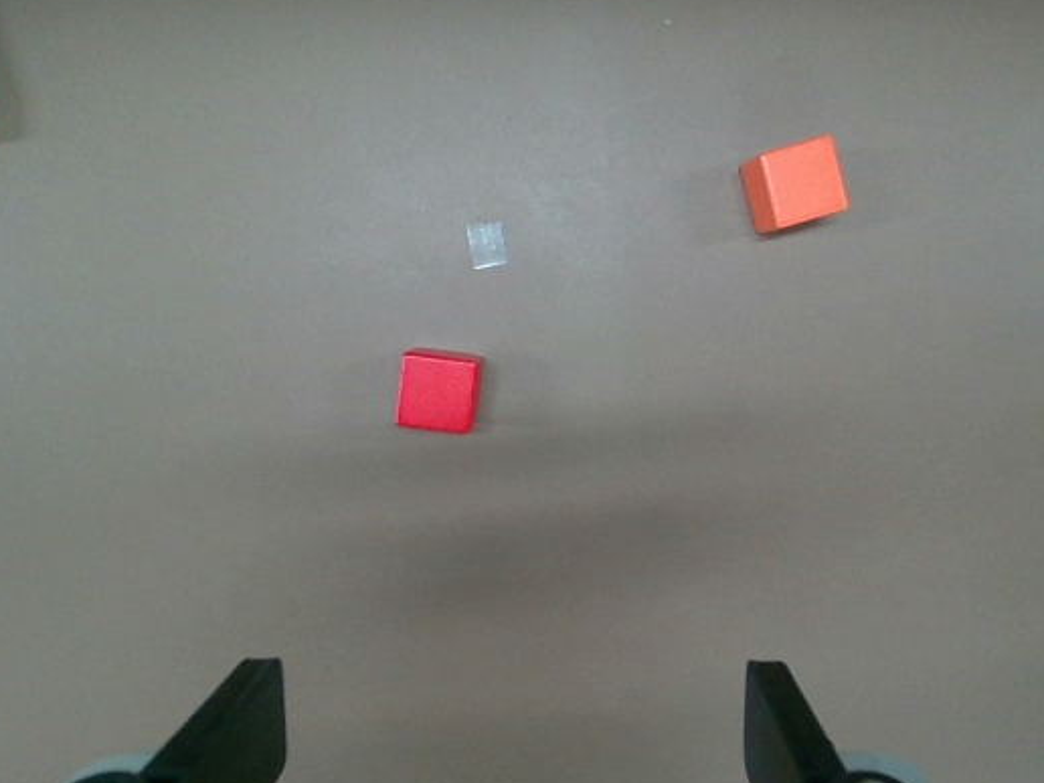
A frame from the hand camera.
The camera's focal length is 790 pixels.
For the small deep red matte cube at x=436, y=379, is its width over 10 centimetres?
[A] No
[B] Yes
[A] No
For the orange cube at x=792, y=183, is its width over 10 centimetres?
[A] No
[B] Yes
[A] No
